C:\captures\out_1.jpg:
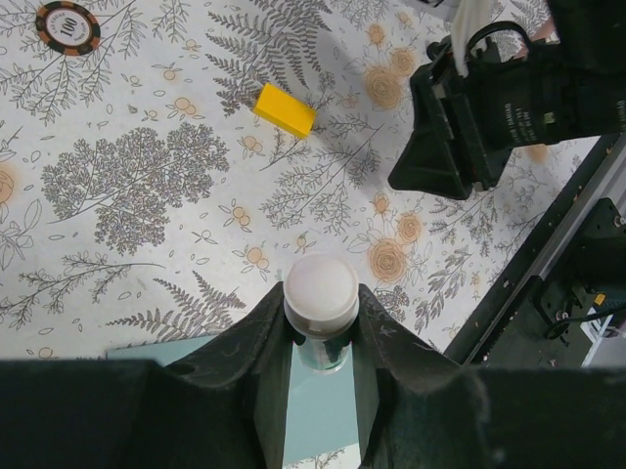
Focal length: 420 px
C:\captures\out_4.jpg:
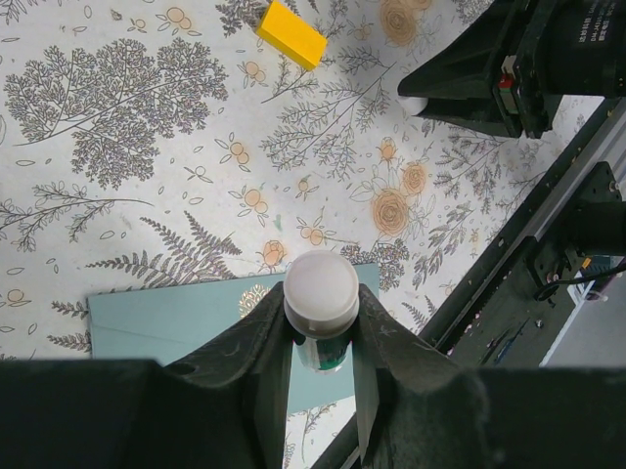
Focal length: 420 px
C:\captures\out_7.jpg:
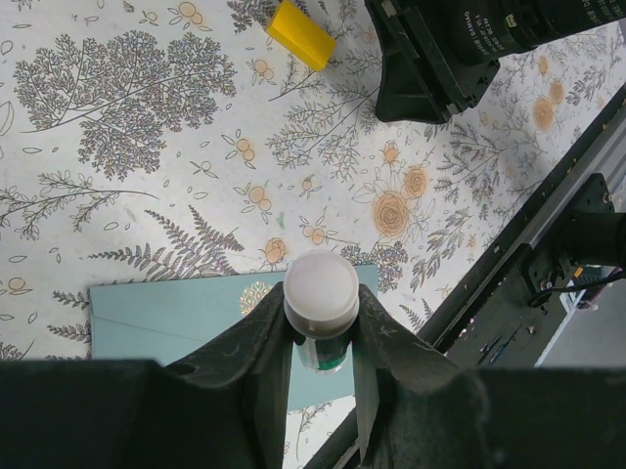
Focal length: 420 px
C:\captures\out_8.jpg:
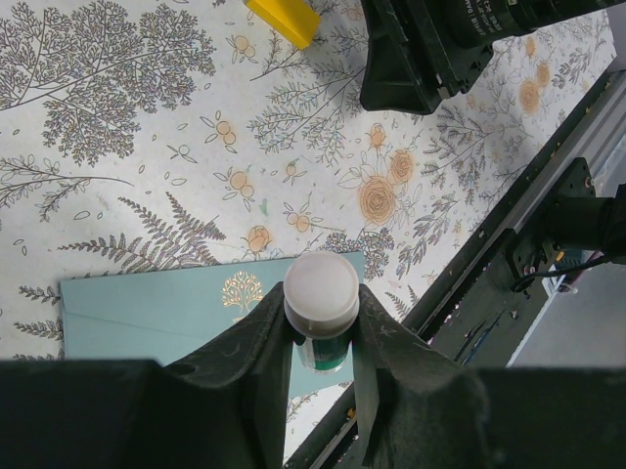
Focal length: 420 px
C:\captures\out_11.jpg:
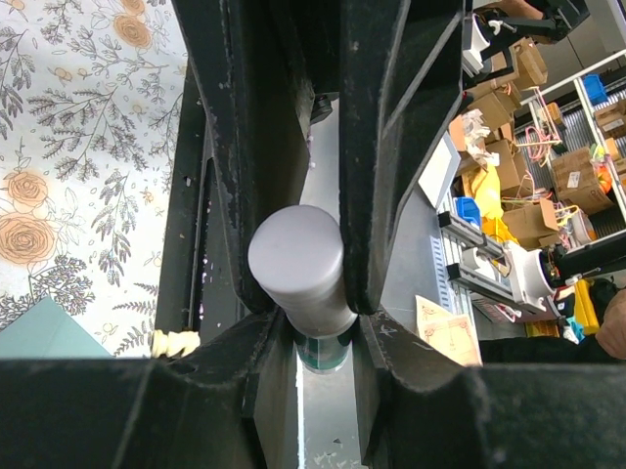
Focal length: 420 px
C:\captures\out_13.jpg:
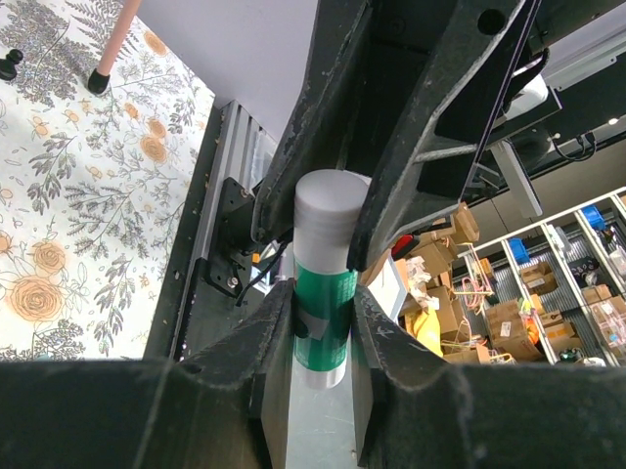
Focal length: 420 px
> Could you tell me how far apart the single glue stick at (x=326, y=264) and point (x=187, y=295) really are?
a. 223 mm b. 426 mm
b
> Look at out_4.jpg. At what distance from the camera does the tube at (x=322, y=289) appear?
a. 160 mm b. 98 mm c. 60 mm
b
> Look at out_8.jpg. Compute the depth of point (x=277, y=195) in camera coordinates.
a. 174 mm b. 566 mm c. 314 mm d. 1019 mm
c
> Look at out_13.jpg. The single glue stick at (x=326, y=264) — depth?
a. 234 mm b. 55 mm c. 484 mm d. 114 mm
d
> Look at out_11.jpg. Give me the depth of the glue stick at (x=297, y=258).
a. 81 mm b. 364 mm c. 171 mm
a
